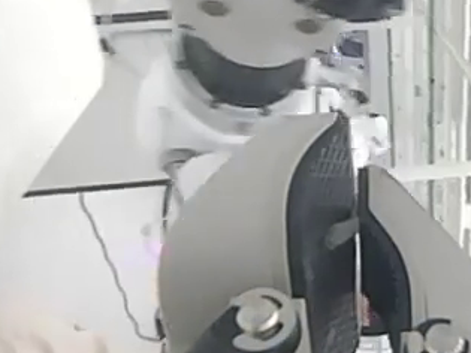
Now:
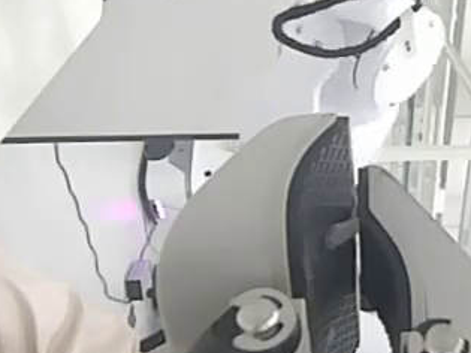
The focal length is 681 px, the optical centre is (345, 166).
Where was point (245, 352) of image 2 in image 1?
on the gripper
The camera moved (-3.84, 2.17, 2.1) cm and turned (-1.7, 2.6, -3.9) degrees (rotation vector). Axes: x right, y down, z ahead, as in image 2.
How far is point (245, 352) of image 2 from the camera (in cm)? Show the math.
Match in image 1: it moves with the camera, so can't triangulate
Depth ≈ 8.8 cm
